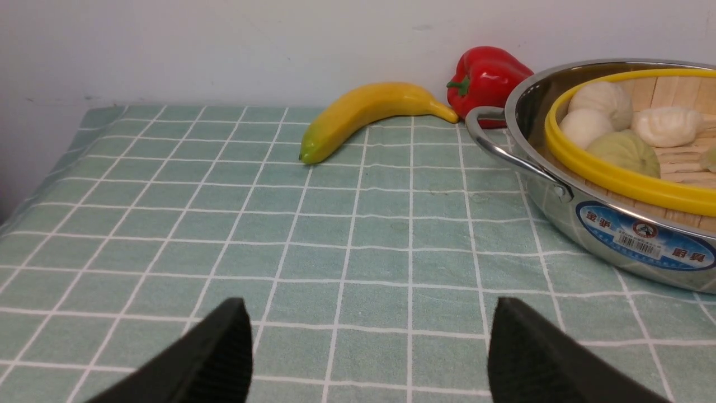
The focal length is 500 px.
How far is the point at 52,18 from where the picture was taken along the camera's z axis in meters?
0.525

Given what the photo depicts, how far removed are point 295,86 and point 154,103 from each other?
0.539 ft

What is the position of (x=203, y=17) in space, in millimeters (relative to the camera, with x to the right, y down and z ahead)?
(-159, -194, 517)

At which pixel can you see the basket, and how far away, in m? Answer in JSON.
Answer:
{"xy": [615, 182], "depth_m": 0.315}

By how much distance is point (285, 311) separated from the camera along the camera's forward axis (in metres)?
0.324

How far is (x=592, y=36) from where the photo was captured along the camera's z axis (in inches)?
19.98

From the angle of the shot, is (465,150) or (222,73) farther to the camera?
(222,73)

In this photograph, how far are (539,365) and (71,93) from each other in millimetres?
627

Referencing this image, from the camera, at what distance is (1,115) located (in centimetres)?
60.0

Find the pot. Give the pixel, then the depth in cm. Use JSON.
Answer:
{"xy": [615, 234], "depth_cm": 31.2}

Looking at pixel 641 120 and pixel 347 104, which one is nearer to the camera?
pixel 641 120

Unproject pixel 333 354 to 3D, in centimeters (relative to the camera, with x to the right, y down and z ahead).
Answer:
(-1.6, 8.6, 29.6)

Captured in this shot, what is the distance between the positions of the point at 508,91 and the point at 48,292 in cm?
41.5

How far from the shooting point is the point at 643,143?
33.8 centimetres

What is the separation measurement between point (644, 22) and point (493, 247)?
0.997 feet

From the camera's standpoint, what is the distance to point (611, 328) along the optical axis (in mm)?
308

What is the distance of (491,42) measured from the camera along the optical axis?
1.701 feet

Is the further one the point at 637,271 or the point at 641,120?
the point at 641,120

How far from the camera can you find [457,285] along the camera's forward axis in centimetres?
34.0
